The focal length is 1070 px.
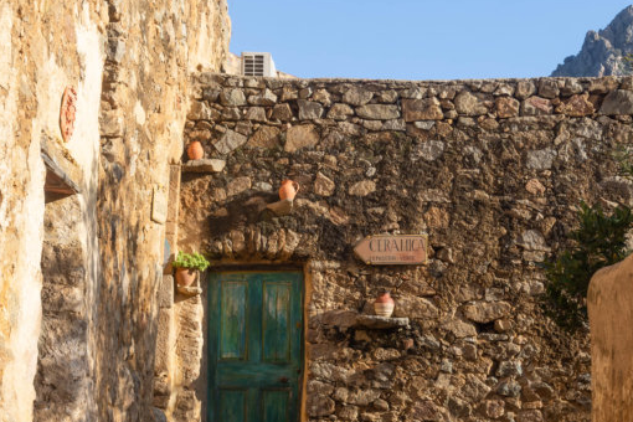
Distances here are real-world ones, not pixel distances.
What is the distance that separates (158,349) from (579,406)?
328cm

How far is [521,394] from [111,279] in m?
3.78

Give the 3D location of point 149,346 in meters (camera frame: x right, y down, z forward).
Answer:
(-1.14, 0.92, 7.38)

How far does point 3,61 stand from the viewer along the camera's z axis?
388 cm

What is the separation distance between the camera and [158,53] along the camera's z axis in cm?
732

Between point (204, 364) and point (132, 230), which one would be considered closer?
point (132, 230)

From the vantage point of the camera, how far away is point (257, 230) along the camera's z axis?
334 inches

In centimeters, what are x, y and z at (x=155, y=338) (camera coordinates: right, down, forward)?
(-113, 89, 760)

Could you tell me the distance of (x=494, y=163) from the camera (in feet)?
28.2

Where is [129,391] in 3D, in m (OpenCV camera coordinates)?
(-1.11, 1.07, 6.47)

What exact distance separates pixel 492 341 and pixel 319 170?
75.6 inches

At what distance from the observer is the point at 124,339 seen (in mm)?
6486

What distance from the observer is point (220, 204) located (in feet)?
28.0

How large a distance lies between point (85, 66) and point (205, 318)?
12.0ft

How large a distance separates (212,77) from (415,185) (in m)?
1.88

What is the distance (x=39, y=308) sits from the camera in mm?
4582

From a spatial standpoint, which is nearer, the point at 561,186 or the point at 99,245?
the point at 99,245

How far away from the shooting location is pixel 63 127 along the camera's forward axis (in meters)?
5.01

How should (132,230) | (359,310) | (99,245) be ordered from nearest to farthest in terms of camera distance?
(99,245) → (132,230) → (359,310)

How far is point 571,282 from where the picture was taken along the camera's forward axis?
22.8 ft

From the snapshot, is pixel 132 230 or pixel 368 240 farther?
pixel 368 240

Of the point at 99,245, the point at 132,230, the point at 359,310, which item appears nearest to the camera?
the point at 99,245

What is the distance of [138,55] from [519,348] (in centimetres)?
385
